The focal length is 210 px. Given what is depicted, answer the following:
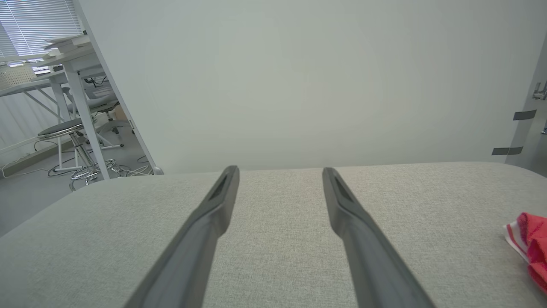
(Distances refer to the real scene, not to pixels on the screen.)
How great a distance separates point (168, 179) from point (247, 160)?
28.8 cm

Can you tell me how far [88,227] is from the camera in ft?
1.244

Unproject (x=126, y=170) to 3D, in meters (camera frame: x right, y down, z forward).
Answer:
(-1.134, 0.131, 1.608)

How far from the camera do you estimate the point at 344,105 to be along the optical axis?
56.0 cm

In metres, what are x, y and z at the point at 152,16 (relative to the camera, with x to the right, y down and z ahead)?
(-0.345, -0.393, 0.587)

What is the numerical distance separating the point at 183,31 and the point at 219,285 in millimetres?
635

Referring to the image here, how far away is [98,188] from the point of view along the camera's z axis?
0.553 m

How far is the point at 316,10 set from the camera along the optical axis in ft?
1.553

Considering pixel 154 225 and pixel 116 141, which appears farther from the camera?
pixel 116 141

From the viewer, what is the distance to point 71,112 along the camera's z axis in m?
1.663

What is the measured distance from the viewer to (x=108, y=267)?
0.285 metres

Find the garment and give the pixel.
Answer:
[530, 245]

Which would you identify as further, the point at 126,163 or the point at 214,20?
the point at 126,163

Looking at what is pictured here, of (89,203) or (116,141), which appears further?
(116,141)

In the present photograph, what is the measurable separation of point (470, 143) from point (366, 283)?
2.170ft

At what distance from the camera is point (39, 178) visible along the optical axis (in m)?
1.856

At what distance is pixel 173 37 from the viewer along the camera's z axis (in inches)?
23.60

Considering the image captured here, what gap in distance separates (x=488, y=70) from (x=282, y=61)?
0.463 meters
